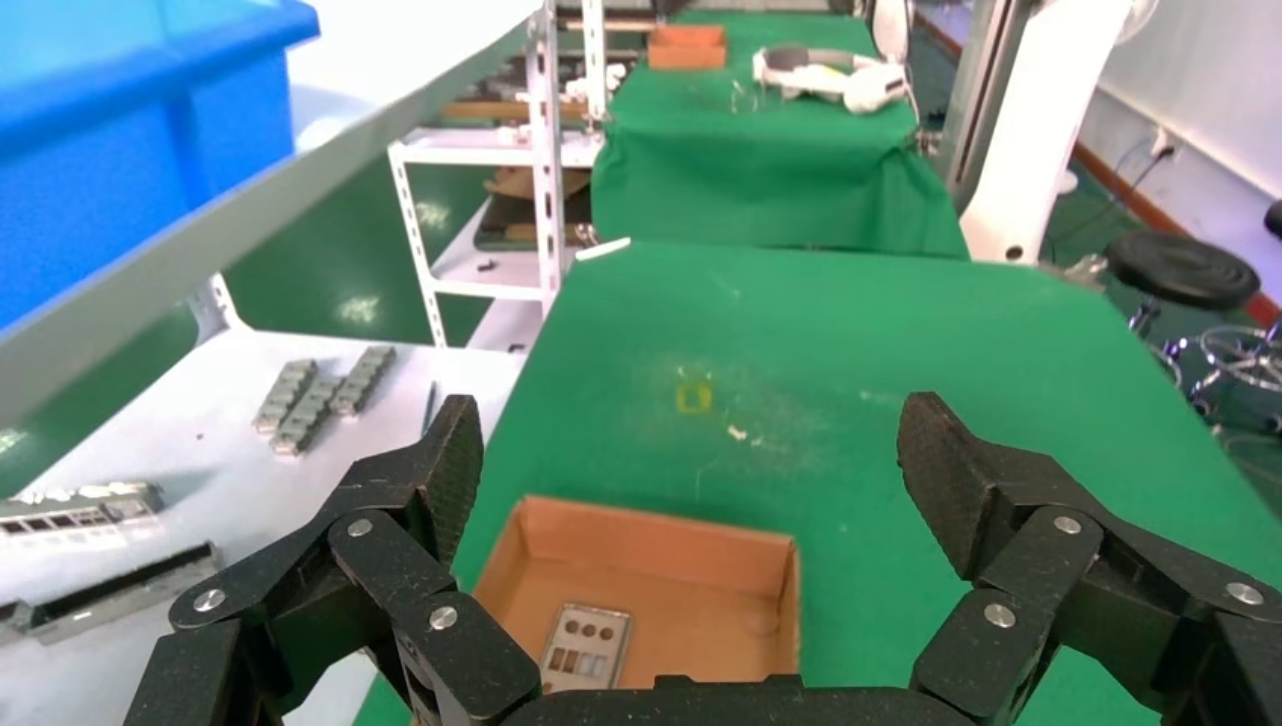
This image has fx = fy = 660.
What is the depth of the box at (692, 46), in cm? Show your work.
True size ≈ 16.6 cm
Opposite edges: (649, 46), (726, 46)
Apparent size = 726 - 649 = 77 px
Distance from the camera = focal length · true size / apparent size = 660 · 16.6 / 77 = 142.3 cm
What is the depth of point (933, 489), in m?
0.140
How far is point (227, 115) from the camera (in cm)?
22.8
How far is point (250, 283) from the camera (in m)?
2.274
